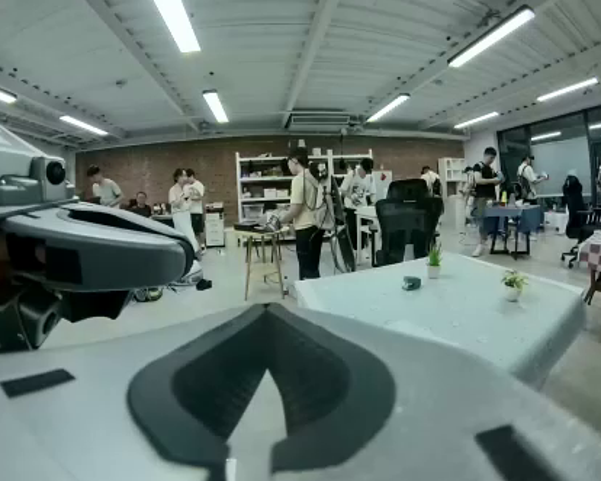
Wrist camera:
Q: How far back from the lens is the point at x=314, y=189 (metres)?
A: 1.804 m
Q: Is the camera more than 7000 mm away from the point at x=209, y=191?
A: No
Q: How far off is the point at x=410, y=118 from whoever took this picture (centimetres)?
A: 472.5 cm
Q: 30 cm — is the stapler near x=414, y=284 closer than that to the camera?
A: No
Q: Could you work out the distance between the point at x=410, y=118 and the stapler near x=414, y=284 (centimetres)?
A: 560.4 cm
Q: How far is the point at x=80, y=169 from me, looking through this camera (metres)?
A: 3.766 m
